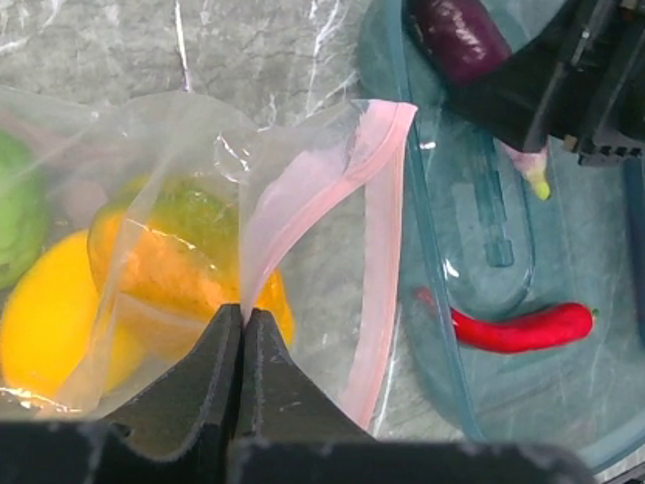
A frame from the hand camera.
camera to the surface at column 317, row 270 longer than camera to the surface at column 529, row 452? yes
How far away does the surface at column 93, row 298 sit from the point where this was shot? 24.6 centimetres
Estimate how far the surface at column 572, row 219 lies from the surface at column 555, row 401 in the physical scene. 15.0 centimetres
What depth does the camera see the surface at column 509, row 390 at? 47.7 centimetres
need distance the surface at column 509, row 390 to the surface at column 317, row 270 19.7 centimetres
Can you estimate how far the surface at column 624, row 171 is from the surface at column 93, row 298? 47.7 centimetres
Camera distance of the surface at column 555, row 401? 50.5 centimetres
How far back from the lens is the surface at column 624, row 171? 55.0 centimetres
